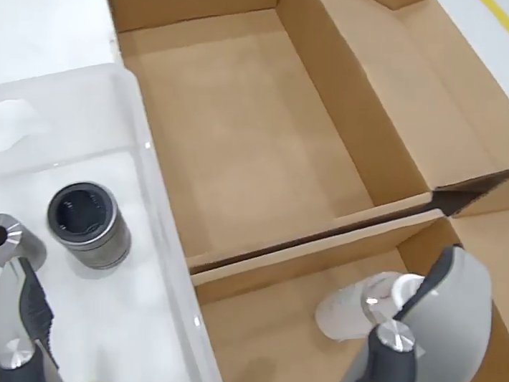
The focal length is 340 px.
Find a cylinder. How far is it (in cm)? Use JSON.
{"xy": [84, 216], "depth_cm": 27.9}
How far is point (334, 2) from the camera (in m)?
0.365
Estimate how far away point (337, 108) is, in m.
0.366
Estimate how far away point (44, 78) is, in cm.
25.4
